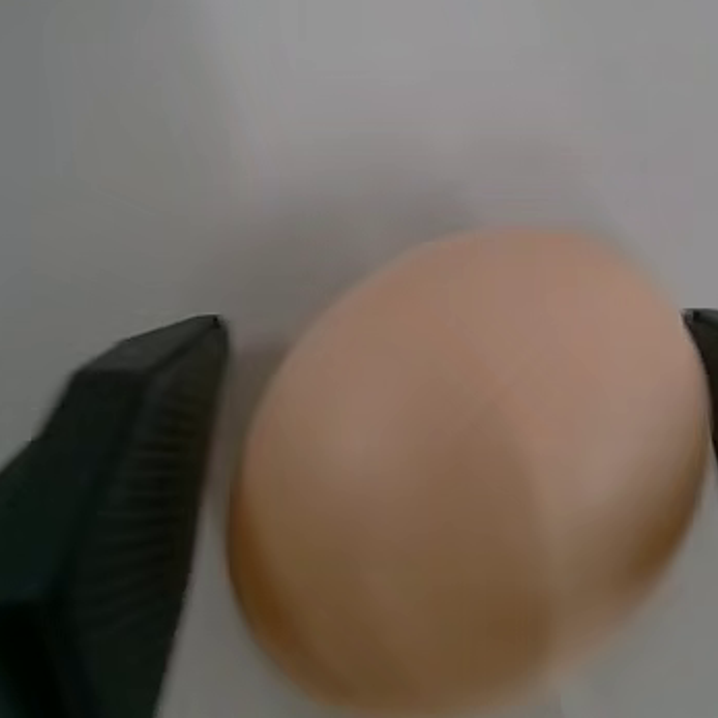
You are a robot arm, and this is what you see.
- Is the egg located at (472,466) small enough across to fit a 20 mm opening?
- no
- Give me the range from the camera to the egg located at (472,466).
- It's roughly 74 mm from the lens.
